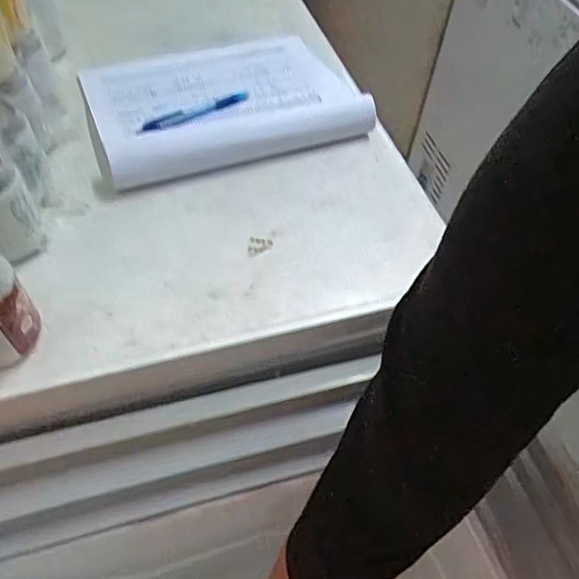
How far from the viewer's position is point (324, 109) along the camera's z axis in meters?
0.61

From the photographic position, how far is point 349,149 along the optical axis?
1.994ft

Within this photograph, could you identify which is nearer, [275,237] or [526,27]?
[275,237]

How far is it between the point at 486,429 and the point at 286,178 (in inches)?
13.84

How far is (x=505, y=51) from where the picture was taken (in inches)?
48.57

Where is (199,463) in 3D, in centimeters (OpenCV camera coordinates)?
(-7.6, 14.7, 45.7)

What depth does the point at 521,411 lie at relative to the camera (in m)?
0.30

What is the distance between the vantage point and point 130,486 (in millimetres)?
448

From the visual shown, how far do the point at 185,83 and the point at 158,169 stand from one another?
14.6 cm

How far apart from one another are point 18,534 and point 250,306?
260 mm

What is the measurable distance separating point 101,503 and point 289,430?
6.51 inches

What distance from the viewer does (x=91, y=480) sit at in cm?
44.0

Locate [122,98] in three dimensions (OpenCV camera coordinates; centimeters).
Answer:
(-18.9, -21.6, 61.4)

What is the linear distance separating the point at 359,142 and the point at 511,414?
395 millimetres

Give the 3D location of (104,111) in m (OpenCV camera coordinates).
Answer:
(-0.210, -0.201, 0.614)

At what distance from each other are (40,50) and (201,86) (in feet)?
0.56

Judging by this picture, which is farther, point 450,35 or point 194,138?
point 450,35

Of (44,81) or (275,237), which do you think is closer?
(275,237)

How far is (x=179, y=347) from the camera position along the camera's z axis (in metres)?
0.45

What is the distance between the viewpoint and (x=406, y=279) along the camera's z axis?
1.645 feet

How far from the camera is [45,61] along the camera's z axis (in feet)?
1.95

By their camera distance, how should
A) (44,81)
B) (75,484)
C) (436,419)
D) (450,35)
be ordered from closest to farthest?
1. (436,419)
2. (75,484)
3. (44,81)
4. (450,35)

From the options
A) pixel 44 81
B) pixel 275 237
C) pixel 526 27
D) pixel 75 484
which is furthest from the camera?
pixel 526 27
